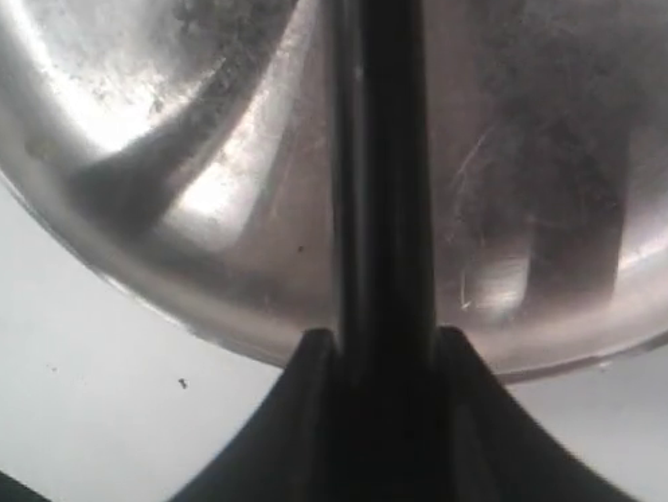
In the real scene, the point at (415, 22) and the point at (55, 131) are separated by 12.5 cm, point to point.
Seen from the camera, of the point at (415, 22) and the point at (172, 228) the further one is the point at (172, 228).
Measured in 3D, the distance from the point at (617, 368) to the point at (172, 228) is 12.2 cm.
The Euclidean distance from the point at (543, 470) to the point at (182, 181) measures 13.0 cm.
